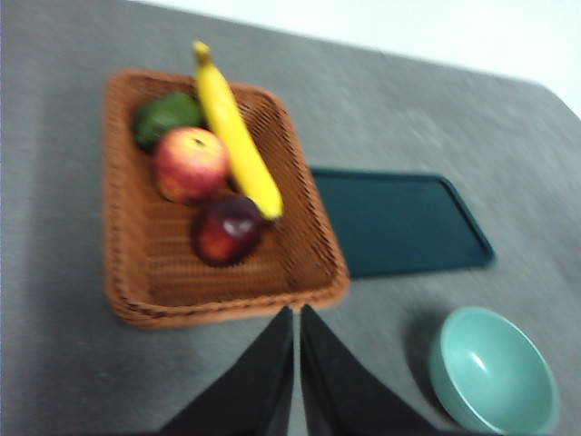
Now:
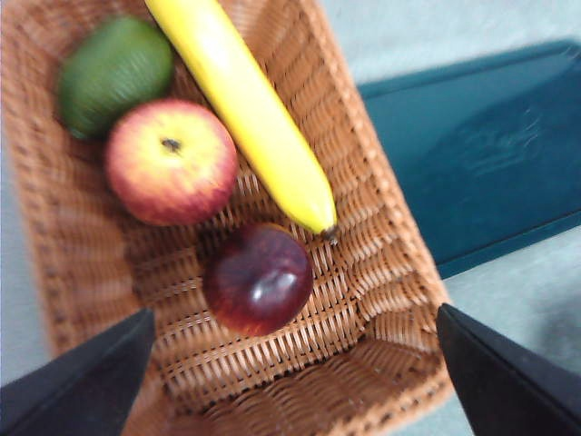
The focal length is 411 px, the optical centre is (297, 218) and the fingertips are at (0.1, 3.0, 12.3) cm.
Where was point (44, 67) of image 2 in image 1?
[130, 106]
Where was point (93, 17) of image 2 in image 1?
[161, 93]
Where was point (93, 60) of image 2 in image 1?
[160, 105]
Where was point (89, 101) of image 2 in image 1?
[154, 122]
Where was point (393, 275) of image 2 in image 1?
[312, 247]
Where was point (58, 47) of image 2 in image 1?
[139, 99]
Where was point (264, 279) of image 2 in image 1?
[234, 219]
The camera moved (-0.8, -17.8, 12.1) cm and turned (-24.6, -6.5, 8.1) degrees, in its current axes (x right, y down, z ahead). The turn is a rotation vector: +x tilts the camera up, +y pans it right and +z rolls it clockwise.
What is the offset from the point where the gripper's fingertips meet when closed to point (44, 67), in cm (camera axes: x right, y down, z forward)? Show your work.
In image 1: (130, 106)
Lens distortion: small
Without the rotation = (130, 106) rotated by (24.6, 6.5, -8.1) degrees = (121, -83)
Shift in y = -83 − 67 = -150 px
Pixels from centre = -83 − 218 = -301 px
Depth = (focal length × move down − pixels from centre × move ahead) ÷ shift = (411 × (-17.8) − (-301) × 12.1) ÷ (-150) = (-7315.8 − (-3642.1)) ÷ (-150) = -3673.7 ÷ (-150) = 24.5 cm
Right of the camera = (x − centre x) × depth ÷ focal length = (44 − 297) × 24.5 ÷ 411 = -15.1 cm
Down from the camera = (y − centre y) × depth ÷ focal length = (67 − 218) × 24.5 ÷ 411 = -9.0 cm
Offset = (right, down, depth) − fingertips = (-15.1, -9.0, 24.5) − (0.1, 3.0, 12.3) = (-15.2, -12.0, 12.2) cm
Between the fingers? no
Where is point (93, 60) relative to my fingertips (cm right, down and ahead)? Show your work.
In image 1: (160, 105)
Lens distortion: small
Without the rotation = (160, 105) rotated by (24.6, 6.5, -8.1) degrees = (154, -92)
Shift in y = -92 − 60 = -152 px
Pixels from centre = -92 − 218 = -310 px
Depth = (focal length × move down − pixels from centre × move ahead) ÷ shift = (411 × (-17.8) − (-310) × 12.1) ÷ (-152) = (-7315.8 − (-3751)) ÷ (-152) = -3564.8 ÷ (-152) = 23.5 cm
Right of the camera ≈ -11.5 cm
Down from the camera ≈ -9.0 cm
Offset = (right, down, depth) − fingertips = (-11.5, -9.0, 23.5) − (0.1, 3.0, 12.3) = (-11.6, -12.0, 11.2) cm
Between the fingers? no
